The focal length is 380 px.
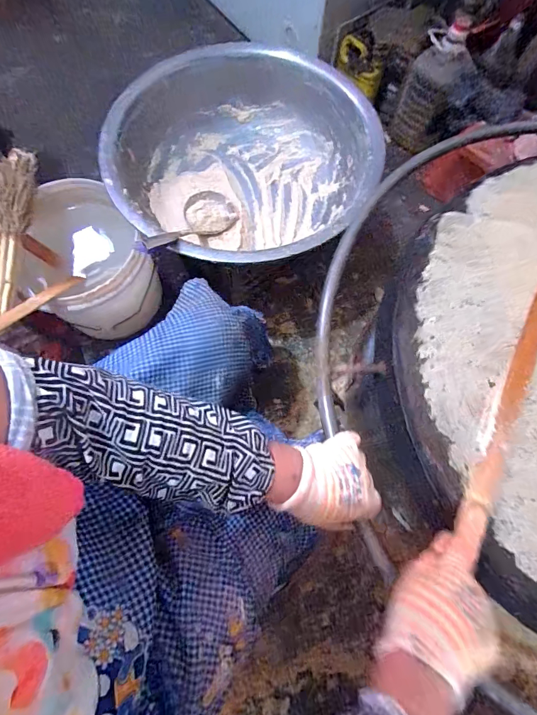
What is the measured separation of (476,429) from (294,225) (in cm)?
56.4

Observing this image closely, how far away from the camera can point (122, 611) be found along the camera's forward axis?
34.5 centimetres

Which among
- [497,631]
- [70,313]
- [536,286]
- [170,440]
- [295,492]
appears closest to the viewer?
[170,440]

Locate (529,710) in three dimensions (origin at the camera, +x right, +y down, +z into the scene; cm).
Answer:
(25.3, 34.1, 39.6)

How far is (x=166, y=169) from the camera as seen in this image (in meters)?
0.845

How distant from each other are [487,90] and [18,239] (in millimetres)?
1138

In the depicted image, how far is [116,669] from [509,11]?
1386 mm

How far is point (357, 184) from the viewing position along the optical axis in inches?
30.61

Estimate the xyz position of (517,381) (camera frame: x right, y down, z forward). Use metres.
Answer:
(0.284, 0.026, 0.443)

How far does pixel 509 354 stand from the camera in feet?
1.485

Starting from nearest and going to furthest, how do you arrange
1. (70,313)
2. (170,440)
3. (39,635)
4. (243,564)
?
1. (39,635)
2. (170,440)
3. (243,564)
4. (70,313)

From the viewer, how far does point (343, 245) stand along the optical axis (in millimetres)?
523

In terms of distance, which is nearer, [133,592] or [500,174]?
[133,592]

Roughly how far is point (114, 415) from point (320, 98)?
0.827m

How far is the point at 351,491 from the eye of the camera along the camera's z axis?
40.4 centimetres

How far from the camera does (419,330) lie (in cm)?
45.6

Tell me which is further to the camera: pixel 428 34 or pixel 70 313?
pixel 428 34

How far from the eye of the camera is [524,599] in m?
0.392

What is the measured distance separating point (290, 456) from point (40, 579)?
22.6 cm

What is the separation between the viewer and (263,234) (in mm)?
811

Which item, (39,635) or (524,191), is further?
(524,191)

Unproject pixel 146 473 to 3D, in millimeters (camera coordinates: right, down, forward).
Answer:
(-103, 97, 331)

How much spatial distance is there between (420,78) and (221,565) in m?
1.242
